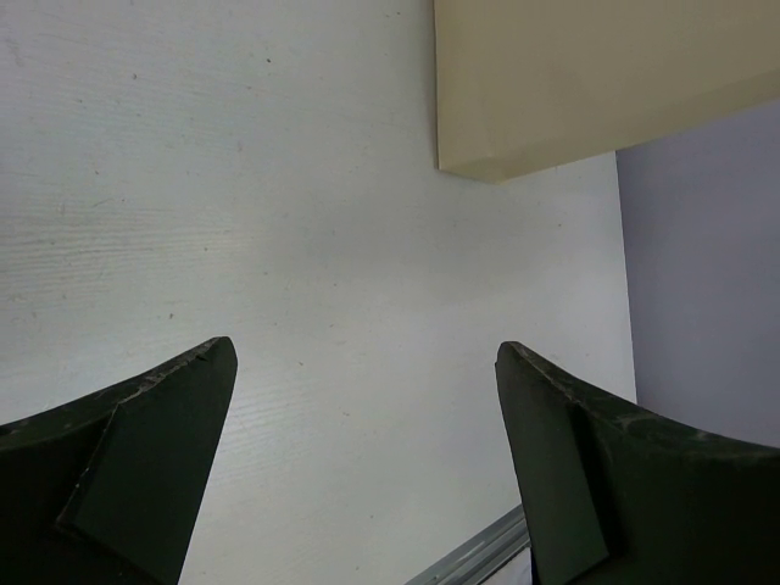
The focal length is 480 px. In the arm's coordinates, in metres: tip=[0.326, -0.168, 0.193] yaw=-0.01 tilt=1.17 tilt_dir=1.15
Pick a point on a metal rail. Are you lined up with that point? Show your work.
Metal rail: pixel (469, 564)
Where the gripper would land if lowered straight down: (166, 352)
Error right in the picture ≈ 0.289 m
Error up in the picture ≈ -0.197 m
Picture right, in the arm's axes = (cos(yaw), sin(yaw)) = (cos(-0.01), sin(-0.01)) = (1.000, -0.010)
Picture up, in the arm's axes = (-sin(yaw), cos(yaw)) = (0.010, 1.000)
Move = error right · picture right + error up · picture up = 0.289 · (1.000, -0.010) + (-0.197) · (0.010, 1.000) = (0.287, -0.200) m
New position = tip + move = (0.326, -0.168) + (0.287, -0.200) = (0.613, -0.368) m
Distance to move = √(0.287² + (-0.200)²) = 0.350 m
Lined up (within 0.02 m)? 0.350 ≥ 0.02, so no
